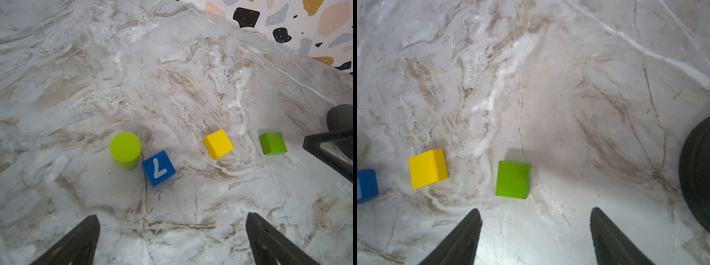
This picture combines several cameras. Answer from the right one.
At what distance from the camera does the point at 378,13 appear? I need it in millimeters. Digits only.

205

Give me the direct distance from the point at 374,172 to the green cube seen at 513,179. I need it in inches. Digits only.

7

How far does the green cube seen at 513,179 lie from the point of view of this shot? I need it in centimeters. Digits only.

14

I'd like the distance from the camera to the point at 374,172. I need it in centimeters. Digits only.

17

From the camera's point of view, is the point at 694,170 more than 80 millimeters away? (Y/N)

Y

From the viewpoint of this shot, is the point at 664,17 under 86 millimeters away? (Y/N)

N

